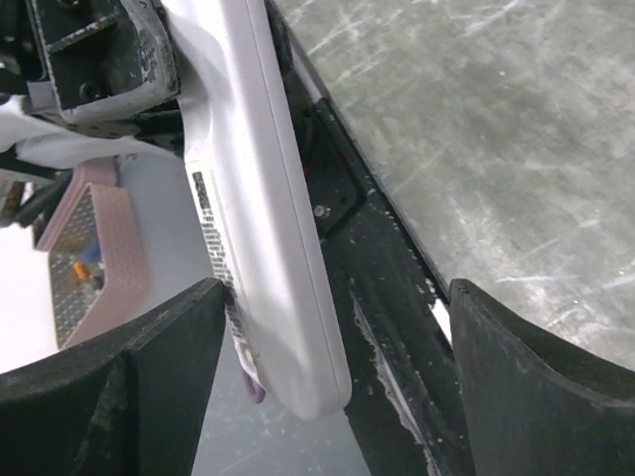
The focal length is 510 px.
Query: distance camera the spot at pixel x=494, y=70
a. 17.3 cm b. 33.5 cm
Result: b.
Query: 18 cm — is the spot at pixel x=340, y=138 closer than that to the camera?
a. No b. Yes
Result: a.
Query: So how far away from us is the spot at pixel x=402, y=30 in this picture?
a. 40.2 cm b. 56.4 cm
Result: a.
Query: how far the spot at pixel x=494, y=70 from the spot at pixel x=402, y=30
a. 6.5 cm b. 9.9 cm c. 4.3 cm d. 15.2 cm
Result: b.
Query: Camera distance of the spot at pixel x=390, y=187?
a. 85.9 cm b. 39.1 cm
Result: b.
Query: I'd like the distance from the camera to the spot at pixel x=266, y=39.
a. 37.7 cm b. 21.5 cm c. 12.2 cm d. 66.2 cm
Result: c.
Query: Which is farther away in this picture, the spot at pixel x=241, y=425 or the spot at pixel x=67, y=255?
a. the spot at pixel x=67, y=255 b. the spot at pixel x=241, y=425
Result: a.
